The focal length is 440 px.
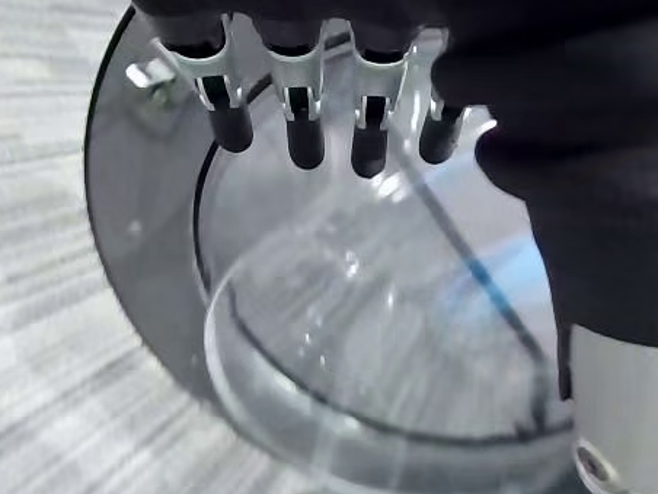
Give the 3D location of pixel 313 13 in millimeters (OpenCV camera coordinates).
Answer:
(-3, -42, 79)

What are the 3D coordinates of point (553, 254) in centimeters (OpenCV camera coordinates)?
(4.0, 0.2, 7.5)

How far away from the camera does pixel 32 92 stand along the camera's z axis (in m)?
0.655

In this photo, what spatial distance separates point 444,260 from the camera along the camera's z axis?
1.155 feet

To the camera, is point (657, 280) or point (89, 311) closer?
point (657, 280)

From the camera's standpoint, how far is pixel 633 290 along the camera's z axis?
2.70 inches

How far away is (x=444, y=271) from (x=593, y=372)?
0.874 feet

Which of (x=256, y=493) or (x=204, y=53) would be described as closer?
(x=204, y=53)

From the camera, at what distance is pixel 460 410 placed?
347mm

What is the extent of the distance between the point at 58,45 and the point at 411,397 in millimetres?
740

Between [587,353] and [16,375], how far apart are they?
0.558 m

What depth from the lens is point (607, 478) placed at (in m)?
0.115

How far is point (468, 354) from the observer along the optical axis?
1.139 feet

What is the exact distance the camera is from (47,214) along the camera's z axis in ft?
1.935

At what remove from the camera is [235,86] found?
0.456 ft

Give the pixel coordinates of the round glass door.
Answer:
[351, 340]

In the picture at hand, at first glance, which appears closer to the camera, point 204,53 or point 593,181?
point 593,181

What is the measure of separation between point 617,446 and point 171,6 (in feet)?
0.460
